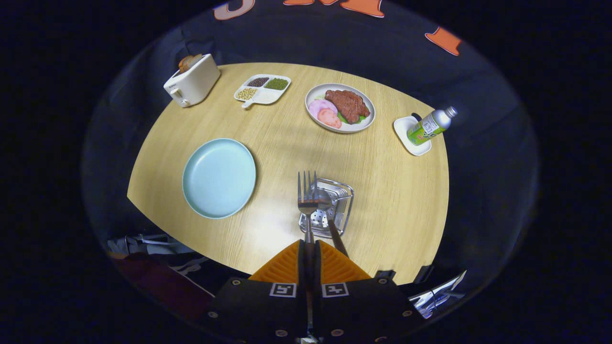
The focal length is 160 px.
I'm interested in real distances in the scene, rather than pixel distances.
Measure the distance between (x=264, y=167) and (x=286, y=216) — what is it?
0.135 metres

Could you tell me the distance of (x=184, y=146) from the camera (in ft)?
1.126

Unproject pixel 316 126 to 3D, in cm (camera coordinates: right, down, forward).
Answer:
(1.5, -15.1, 37.9)

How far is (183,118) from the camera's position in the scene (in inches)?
14.35

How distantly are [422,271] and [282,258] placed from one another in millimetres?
482

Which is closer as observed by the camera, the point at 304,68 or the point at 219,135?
the point at 219,135

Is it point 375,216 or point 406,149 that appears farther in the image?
point 406,149

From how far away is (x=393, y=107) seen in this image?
41.2 centimetres

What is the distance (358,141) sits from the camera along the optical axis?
374 mm

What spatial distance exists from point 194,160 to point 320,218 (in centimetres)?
34.6

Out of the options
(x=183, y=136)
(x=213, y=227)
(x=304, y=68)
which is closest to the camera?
(x=213, y=227)

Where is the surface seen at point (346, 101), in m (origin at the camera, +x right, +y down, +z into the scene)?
(0.098, -0.238, 0.367)

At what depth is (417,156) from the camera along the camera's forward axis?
1.228 ft

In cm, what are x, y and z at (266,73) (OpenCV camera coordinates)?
(-15.8, -43.5, 42.5)

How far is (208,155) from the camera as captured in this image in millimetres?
332

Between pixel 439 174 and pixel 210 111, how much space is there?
75.2 centimetres

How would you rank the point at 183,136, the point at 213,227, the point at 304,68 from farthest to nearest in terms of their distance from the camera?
the point at 304,68 > the point at 183,136 > the point at 213,227

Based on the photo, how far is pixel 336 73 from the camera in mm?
443

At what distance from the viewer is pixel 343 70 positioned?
1.654 feet

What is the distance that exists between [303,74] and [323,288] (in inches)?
23.83

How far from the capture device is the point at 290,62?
1.656 ft

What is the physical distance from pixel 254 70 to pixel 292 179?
51.1 centimetres

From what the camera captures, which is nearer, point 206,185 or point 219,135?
point 206,185
